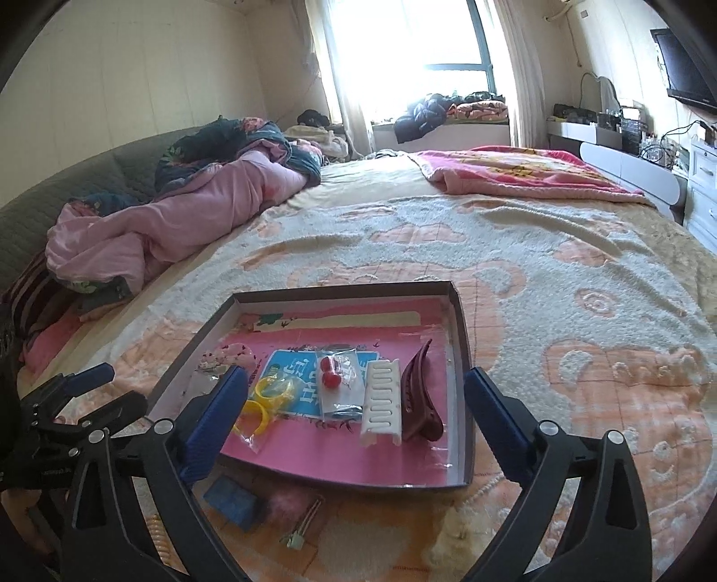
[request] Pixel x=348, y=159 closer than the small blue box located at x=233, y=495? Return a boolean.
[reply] false
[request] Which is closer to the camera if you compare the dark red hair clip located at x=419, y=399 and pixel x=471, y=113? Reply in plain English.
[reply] The nearer one is the dark red hair clip located at x=419, y=399.
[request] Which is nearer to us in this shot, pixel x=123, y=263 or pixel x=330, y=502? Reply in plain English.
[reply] Pixel x=330, y=502, I think.
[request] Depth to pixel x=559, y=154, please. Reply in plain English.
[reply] It's about 1.021 m away.
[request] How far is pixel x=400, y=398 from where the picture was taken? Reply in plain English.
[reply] About 0.187 m from the camera.
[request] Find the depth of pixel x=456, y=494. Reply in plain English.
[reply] That's 0.144 m.
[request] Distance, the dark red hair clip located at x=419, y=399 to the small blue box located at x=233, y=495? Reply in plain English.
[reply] Roughly 0.157 m in a straight line.
